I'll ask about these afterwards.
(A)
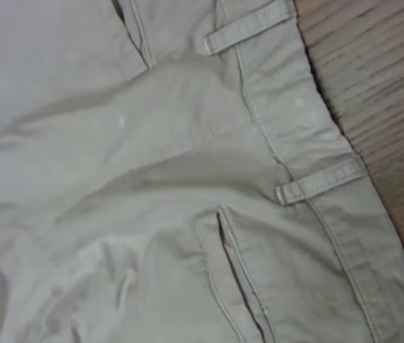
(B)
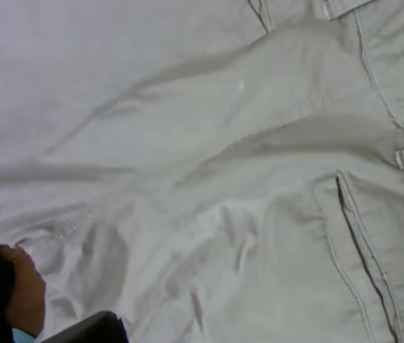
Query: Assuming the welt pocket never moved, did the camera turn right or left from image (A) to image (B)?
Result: Left.
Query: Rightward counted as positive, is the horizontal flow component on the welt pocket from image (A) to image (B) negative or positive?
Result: Positive.
